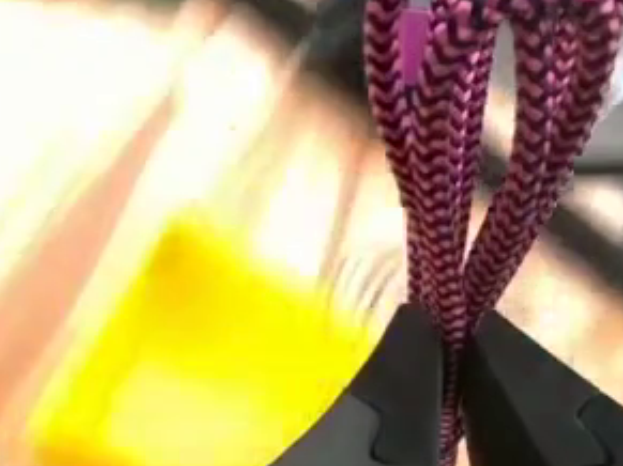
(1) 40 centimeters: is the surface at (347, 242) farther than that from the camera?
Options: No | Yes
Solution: Yes
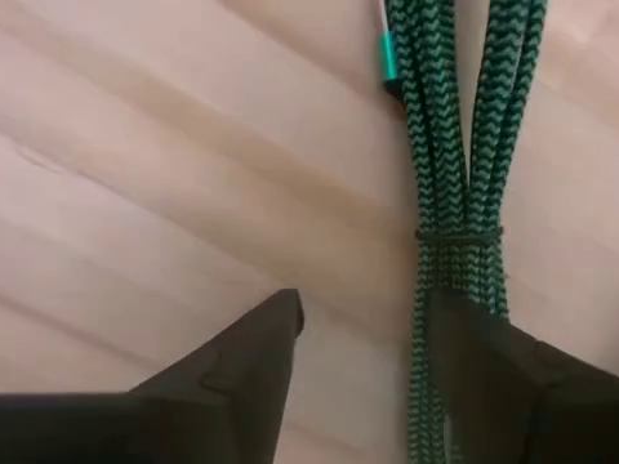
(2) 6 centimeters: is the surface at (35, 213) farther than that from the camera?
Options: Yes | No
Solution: Yes
